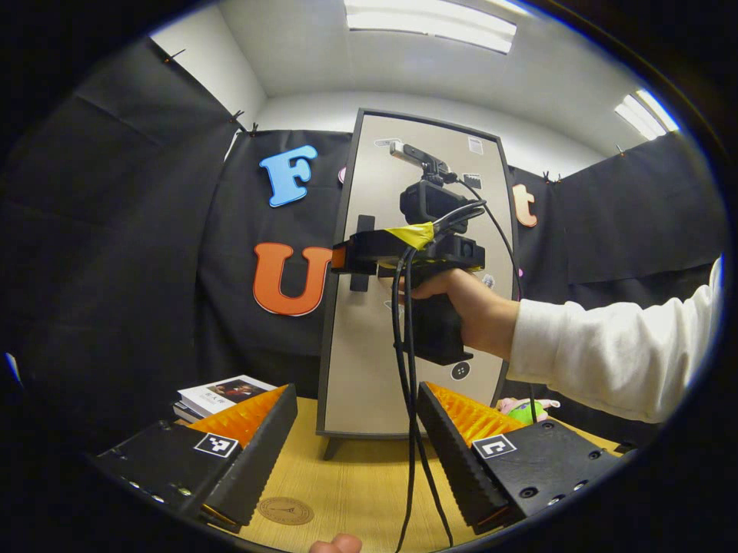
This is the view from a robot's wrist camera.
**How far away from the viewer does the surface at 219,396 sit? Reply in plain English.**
Close to 17 inches.

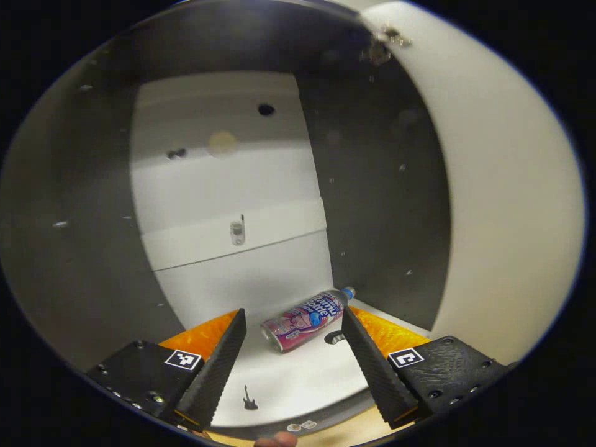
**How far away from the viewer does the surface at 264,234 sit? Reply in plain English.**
Close to 11 inches.

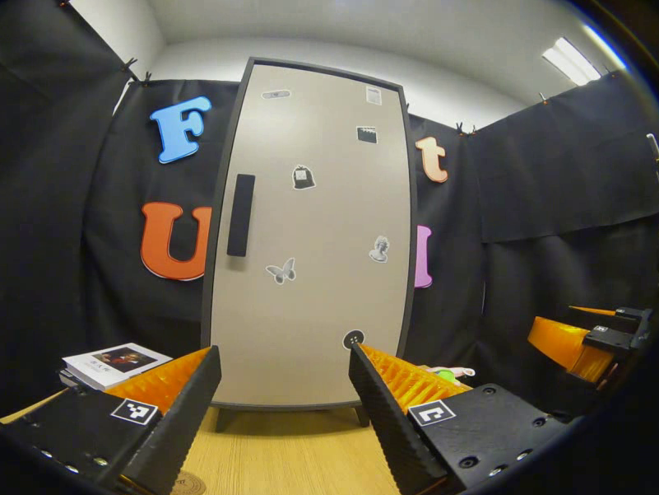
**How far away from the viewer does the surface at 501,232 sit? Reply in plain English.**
Close to 44 inches.

